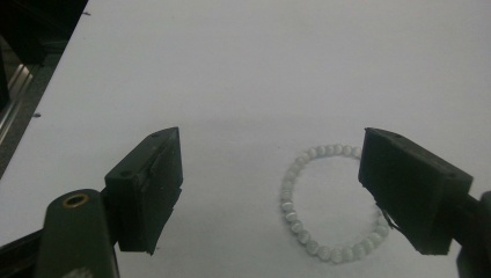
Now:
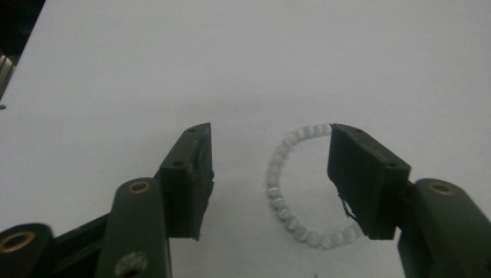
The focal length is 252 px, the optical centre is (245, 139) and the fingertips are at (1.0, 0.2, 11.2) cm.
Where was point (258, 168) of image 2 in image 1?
[272, 184]
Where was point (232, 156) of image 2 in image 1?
[247, 171]
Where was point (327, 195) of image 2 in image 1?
[338, 211]
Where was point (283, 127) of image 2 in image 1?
[296, 146]
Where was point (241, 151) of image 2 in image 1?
[256, 166]
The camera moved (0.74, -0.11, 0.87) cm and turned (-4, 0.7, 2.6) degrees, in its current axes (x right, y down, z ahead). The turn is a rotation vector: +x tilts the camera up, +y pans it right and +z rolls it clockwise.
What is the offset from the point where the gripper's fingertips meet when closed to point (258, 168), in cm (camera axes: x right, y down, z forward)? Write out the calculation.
Same point in image 1: (272, 184)
Lens distortion: small
Without the rotation = (272, 184) rotated by (4, -0.7, -2.6) degrees = (270, 165)
Parallax in x = 270 - 258 = 12 px
Pixels from centre = 270 - 245 = 25 px
Depth = (focal length × move right - pixels from centre × move ahead) / parallax = (252 × 0.74 - 25 × 0.87) / 12 = (186.48 - 21.75) / 12 = 164.73 / 12 = 13.7 cm
Right of the camera = (x - centre x) × depth / focal length = (258 - 245) × 13.7 / 252 = 0.7 cm
Down from the camera = (y - centre y) × depth / focal length = (168 - 139) × 13.7 / 252 = 1.6 cm
From the fingertips = (right, down, depth) - fingertips = (0.7, 1.6, 13.7) - (1.0, 0.2, 11.2) = (-0.3, 1.4, 2.5) cm
Is that point where the fingertips would close? no
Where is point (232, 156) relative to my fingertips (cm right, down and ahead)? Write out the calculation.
Same point in image 1: (247, 171)
Lens distortion: small
Without the rotation = (247, 171) rotated by (4, -0.7, -2.6) degrees = (245, 153)
Parallax in x = 245 - 232 = 13 px
Pixels from centre = 245 - 245 = 0 px
Depth = (focal length × move right - pixels from centre × move ahead) / parallax = (252 × 0.74 - 0 × 0.87) / 13 = (186.48 - 0) / 13 = 186.48 / 13 = 14.3 cm
Right of the camera = (x - centre x) × depth / focal length = (232 - 245) × 14.3 / 252 = -0.7 cm
Down from the camera = (y - centre y) × depth / focal length = (156 - 139) × 14.3 / 252 = 1.0 cm
From the fingertips = (right, down, depth) - fingertips = (-0.7, 1.0, 14.3) - (1.0, 0.2, 11.2) = (-1.7, 0.8, 3.1) cm
Is that point where the fingertips would close? no
